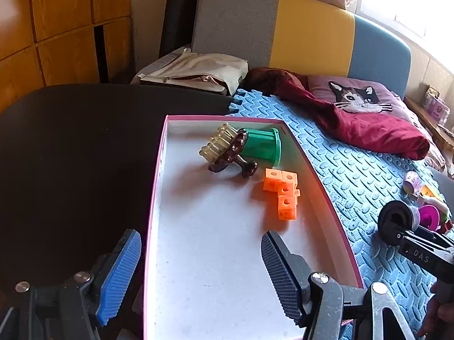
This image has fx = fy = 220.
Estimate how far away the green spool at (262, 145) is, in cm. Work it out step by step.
True size ≈ 4.1 cm
Endpoints: (259, 159), (266, 130)
Size in pixels = sqrt((266 - 259)^2 + (159 - 130)^2) = 30 px
Depth = focal length * true size / size in pixels = 220 * 4.1 / 30 = 30.1 cm
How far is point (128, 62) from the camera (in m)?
1.237
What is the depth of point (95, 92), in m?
0.506
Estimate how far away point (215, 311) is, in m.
0.158
